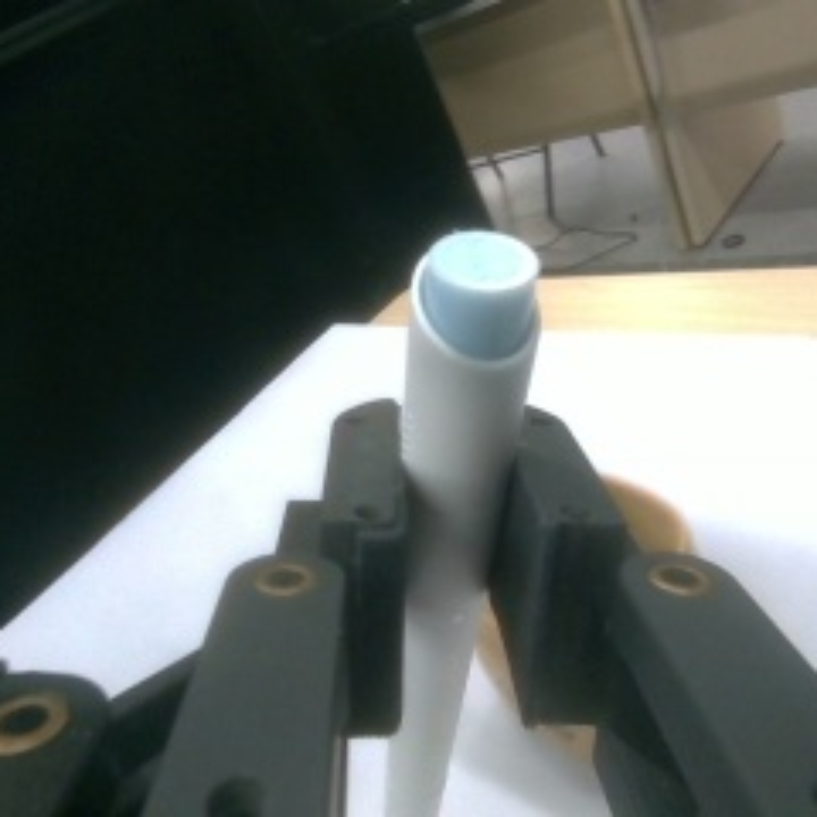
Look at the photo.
Can you tell how far the pale blue end cap is from the camera?
7.1 centimetres.
Does the pale blue end cap fit in 2.6 centimetres of space side to side? Answer yes or no.
Yes.
